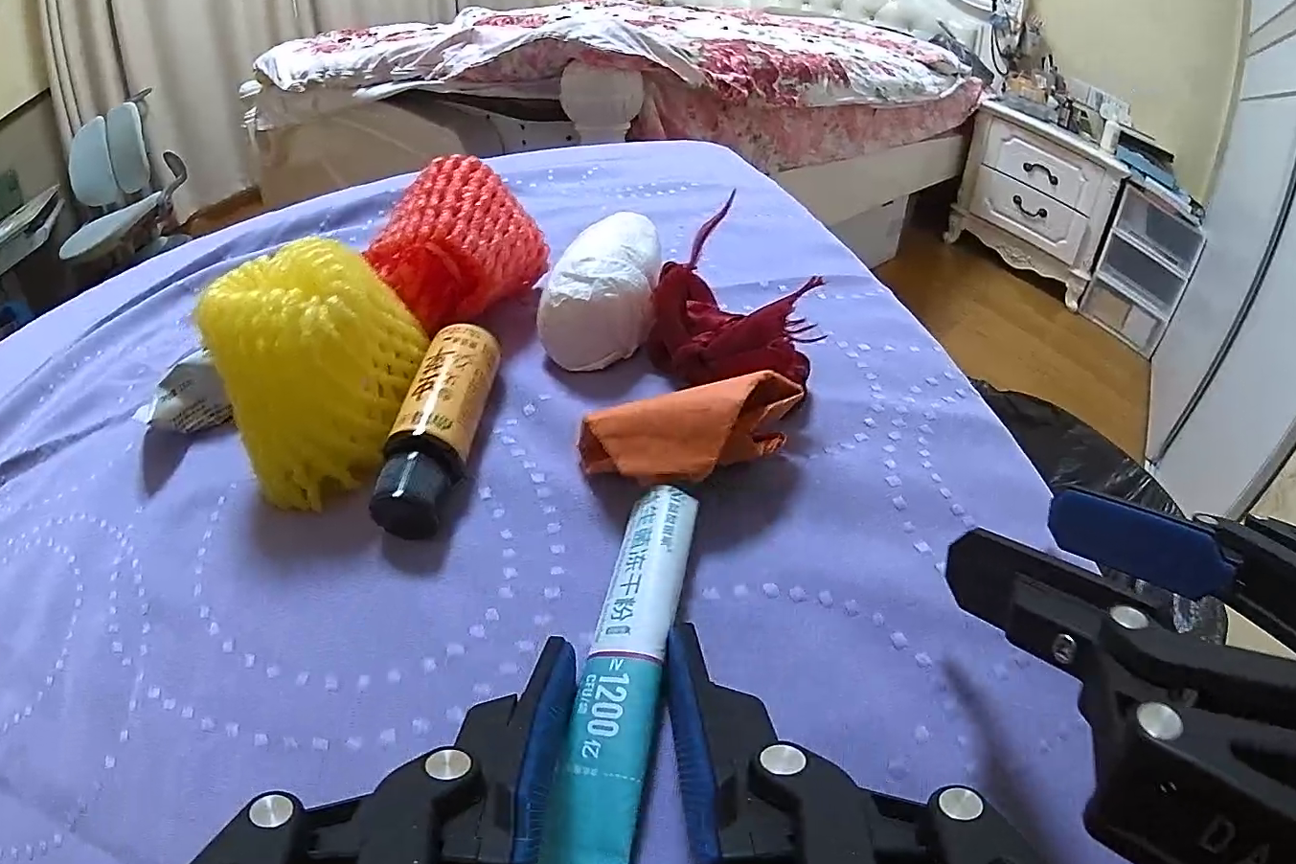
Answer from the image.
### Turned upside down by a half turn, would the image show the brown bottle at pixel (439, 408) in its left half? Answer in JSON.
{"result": "no"}

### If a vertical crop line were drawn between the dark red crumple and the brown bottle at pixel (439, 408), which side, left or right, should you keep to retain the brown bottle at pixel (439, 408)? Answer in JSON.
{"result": "left"}

